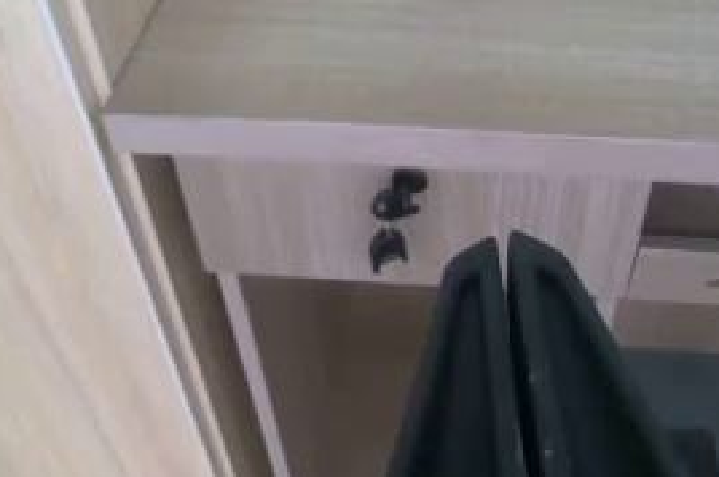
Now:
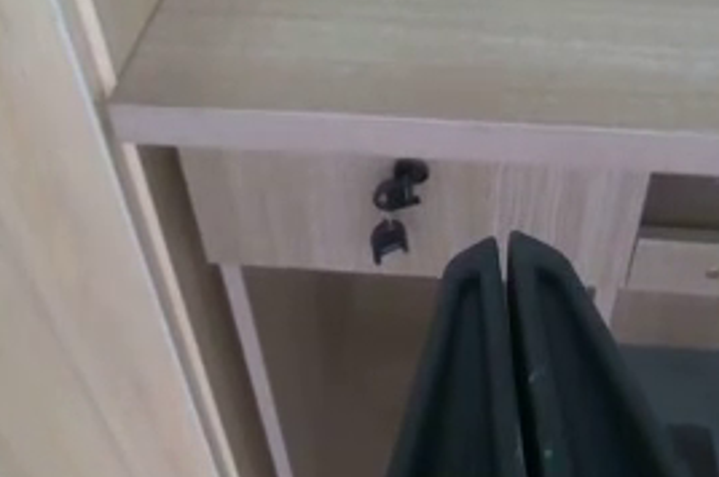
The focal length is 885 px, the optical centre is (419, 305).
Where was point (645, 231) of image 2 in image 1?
[646, 240]
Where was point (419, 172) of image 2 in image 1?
[418, 181]
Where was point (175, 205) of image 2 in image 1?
[171, 213]
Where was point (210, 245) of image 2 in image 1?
[207, 254]
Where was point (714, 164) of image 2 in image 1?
[717, 174]
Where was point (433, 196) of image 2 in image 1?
[432, 205]
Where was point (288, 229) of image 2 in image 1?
[285, 237]
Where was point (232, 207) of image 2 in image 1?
[228, 216]
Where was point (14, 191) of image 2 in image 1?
[8, 200]
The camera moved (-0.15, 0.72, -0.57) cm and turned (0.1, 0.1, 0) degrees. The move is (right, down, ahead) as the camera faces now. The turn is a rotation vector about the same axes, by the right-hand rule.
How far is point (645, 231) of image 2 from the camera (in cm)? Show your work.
In image 1: (646, 240)
Lens distortion: small
With the camera's turn undone = (646, 240) rotated by (-0.1, -0.1, 0) degrees = (644, 242)
Disparity in y = 242 - 231 = 11 px
Pixels from centre = 242 - 305 = -63 px
Depth = (focal length · move down - pixels from centre · move ahead) / disparity = (885 · 0.72 - (-63) · (-0.57)) / 11 = (637.2 - 35.91) / 11 = 601.29 / 11 = 54.7 cm
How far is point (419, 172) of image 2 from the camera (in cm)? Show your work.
In image 1: (418, 181)
Lens distortion: small
With the camera's turn undone = (418, 181) rotated by (-0.1, -0.1, 0) degrees = (416, 183)
Disparity in y = 183 - 172 = 11 px
Pixels from centre = 183 - 305 = -122 px
Depth = (focal length · move down - pixels from centre · move ahead) / disparity = (885 · 0.72 - (-122) · (-0.57)) / 11 = (637.2 - 69.54) / 11 = 567.66 / 11 = 51.6 cm
